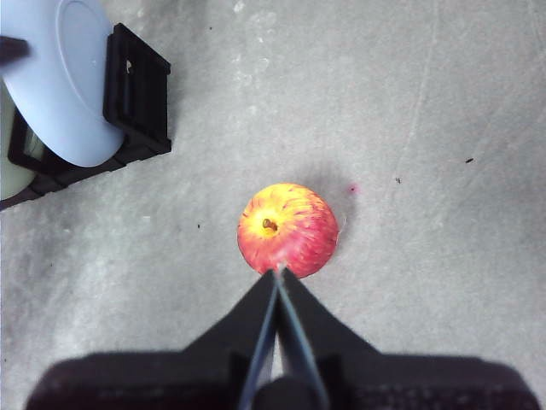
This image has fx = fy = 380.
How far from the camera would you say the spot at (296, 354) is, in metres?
Approximately 0.092 metres.
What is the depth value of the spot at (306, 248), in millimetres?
Approximately 269 millimetres.
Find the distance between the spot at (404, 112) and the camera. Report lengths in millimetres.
Approximately 327 millimetres.
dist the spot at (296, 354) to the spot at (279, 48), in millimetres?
Approximately 373 millimetres.
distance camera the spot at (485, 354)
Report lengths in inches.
Approximately 10.1 inches.
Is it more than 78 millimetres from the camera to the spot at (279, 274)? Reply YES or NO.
YES.
